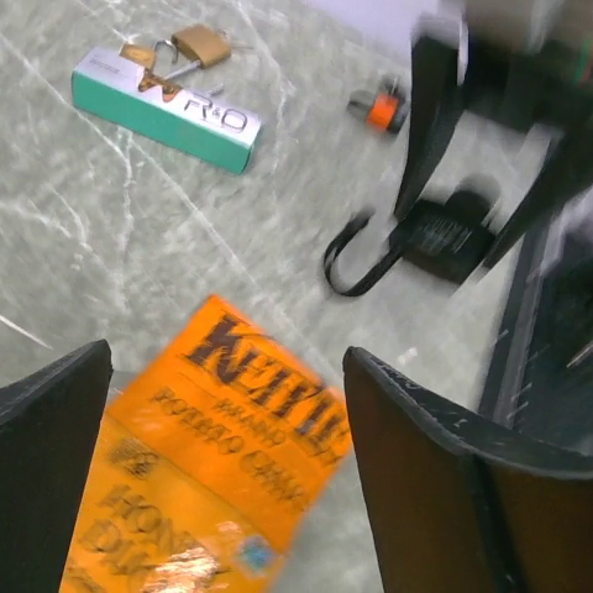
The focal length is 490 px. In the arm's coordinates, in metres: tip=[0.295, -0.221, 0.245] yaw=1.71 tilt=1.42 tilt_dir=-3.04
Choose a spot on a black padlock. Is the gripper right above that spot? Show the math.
Black padlock: at (446, 237)
Going straight down, the gripper lands at: (175, 477)
Offset right in the picture ≈ 0.135 m
Offset up in the picture ≈ 0.112 m
Picture right, in the arm's axes = (cos(yaw), sin(yaw)) = (cos(1.71), sin(1.71)) = (-0.139, 0.990)
Picture up, in the arm's axes = (-sin(yaw), cos(yaw)) = (-0.990, -0.139)
Move = offset right × picture right + offset up × picture up = 0.135 × (-0.139, 0.990) + 0.112 × (-0.990, -0.139) = (-0.130, 0.118) m
Target = tip + move = (0.295, -0.221) + (-0.130, 0.118) = (0.165, -0.103) m
Length of the move = √((-0.130)² + 0.118²) = 0.176 m
Lined up (within 0.02 m)? 0.176 ≥ 0.02, so no
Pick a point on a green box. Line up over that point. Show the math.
Green box: at (114, 87)
Going straight down, the gripper lands at: (175, 477)
Offset right in the picture ≈ -0.090 m
Offset up in the picture ≈ 0.346 m
Picture right, in the arm's axes = (cos(yaw), sin(yaw)) = (cos(1.71), sin(1.71)) = (-0.139, 0.990)
Picture up, in the arm's axes = (-sin(yaw), cos(yaw)) = (-0.990, -0.139)
Move = offset right × picture right + offset up × picture up = -0.090 × (-0.139, 0.990) + 0.346 × (-0.990, -0.139) = (-0.330, -0.137) m
Target = tip + move = (0.295, -0.221) + (-0.330, -0.137) = (-0.035, -0.358) m
Length of the move = √((-0.330)² + (-0.137)²) = 0.357 m
Lined up before the move (within 0.02 m)? 0.357 ≥ 0.02, so no
